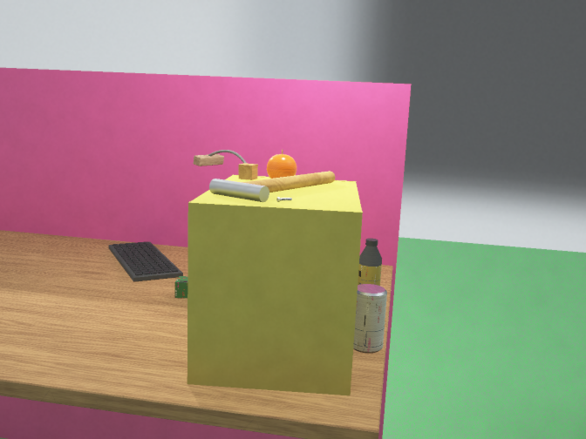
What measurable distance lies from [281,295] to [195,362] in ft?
0.611

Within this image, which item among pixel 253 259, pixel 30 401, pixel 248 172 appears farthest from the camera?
pixel 30 401

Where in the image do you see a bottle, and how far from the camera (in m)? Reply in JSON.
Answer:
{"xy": [370, 264], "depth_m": 1.365}

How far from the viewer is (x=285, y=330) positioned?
0.913m

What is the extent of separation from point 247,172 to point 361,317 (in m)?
0.379

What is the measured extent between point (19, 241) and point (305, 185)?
1157 millimetres

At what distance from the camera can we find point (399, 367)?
2.812m

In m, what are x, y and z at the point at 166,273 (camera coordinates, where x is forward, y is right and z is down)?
(1.498, -0.333, 0.144)

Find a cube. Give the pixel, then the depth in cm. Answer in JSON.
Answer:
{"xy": [248, 172], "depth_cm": 117.8}

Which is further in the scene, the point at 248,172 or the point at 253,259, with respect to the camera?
the point at 248,172

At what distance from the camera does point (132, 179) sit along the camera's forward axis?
5.990 feet

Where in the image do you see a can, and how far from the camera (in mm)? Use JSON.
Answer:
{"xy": [370, 318], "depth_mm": 1072}

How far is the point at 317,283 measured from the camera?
0.893 m

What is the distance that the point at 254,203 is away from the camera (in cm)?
90.6

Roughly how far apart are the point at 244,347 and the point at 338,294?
0.180 metres

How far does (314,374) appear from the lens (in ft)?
3.032

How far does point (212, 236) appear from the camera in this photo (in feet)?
2.928

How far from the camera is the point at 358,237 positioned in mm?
874

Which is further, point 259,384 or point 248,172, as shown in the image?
point 248,172

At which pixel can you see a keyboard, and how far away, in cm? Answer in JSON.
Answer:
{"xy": [144, 261], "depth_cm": 159.0}

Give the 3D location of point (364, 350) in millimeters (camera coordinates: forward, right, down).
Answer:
(1087, 138, 254)
